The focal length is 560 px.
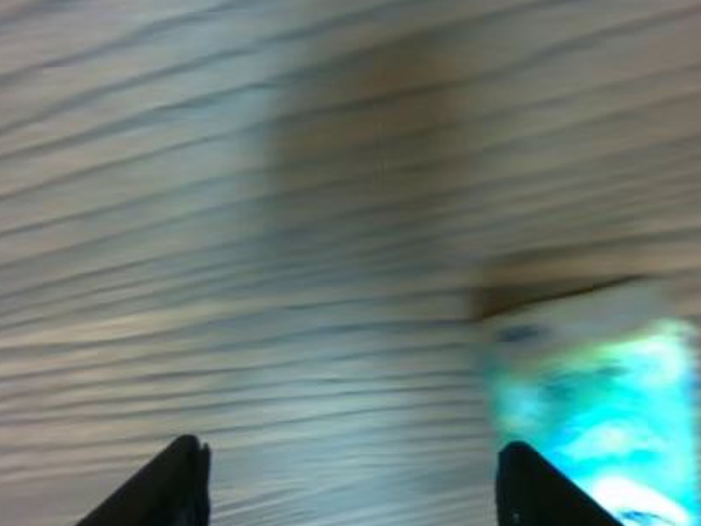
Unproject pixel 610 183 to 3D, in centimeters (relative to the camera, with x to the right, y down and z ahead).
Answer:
(6.8, -2.1, 14.2)

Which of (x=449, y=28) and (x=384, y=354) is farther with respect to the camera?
(x=384, y=354)

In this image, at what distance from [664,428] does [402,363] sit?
0.233 feet

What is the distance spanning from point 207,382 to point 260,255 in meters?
0.045

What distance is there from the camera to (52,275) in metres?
0.154

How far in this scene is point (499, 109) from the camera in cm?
13.5

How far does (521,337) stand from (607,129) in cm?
5.9

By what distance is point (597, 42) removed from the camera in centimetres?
12.9

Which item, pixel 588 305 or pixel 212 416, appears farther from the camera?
pixel 212 416

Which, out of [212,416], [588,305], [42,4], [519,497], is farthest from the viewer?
[212,416]

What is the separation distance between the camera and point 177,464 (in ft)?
0.271

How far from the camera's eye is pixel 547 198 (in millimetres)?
144

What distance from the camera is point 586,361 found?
14.0cm

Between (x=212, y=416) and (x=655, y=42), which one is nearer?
(x=655, y=42)

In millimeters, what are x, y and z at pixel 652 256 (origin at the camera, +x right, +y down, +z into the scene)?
(83, -2, 150)

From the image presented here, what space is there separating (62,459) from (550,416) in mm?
151

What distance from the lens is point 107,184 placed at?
144 millimetres

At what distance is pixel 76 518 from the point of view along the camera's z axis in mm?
191

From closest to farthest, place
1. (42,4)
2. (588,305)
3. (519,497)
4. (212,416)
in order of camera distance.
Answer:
1. (519,497)
2. (42,4)
3. (588,305)
4. (212,416)

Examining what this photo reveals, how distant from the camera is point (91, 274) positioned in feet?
0.506

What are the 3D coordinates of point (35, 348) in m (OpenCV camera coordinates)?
(-0.091, 0.025, 0.164)

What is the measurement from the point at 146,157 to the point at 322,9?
5.6 centimetres

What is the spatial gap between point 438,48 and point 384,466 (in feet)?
0.417
